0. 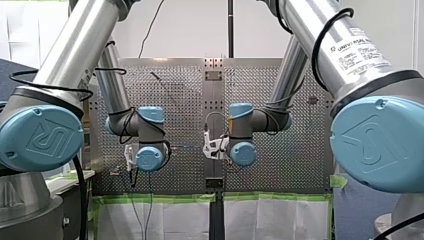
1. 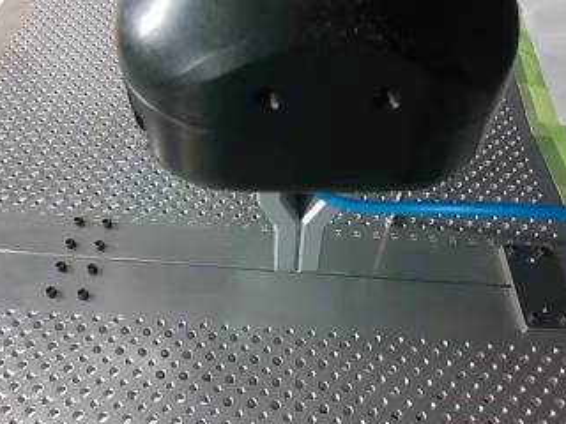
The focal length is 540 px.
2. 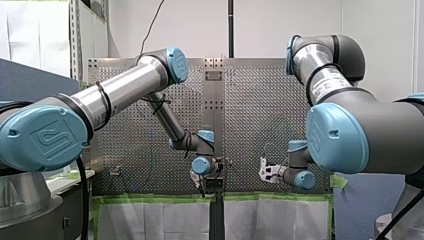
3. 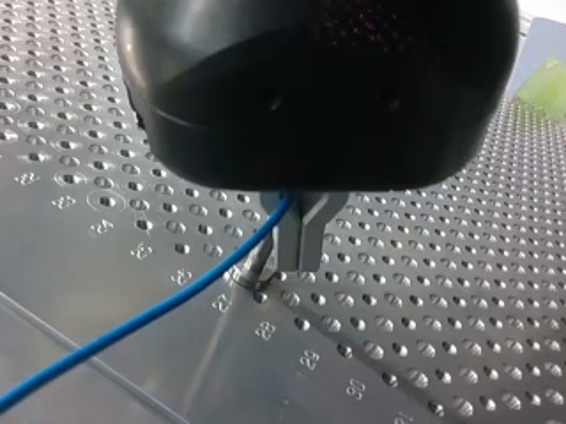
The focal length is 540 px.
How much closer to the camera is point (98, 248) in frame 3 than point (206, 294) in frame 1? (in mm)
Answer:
305 mm
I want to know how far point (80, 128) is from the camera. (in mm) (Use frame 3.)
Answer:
About 274 mm
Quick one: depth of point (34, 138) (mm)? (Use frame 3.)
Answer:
About 252 mm
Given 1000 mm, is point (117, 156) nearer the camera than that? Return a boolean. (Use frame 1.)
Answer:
True
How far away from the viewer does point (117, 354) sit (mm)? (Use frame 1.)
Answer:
About 466 mm
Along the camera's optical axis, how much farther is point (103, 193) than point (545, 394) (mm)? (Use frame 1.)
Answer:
About 130 mm
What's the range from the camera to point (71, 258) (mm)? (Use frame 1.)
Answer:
About 532 mm
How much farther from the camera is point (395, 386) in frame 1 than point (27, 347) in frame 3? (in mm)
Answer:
301 mm
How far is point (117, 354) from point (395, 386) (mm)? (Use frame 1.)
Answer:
About 243 mm
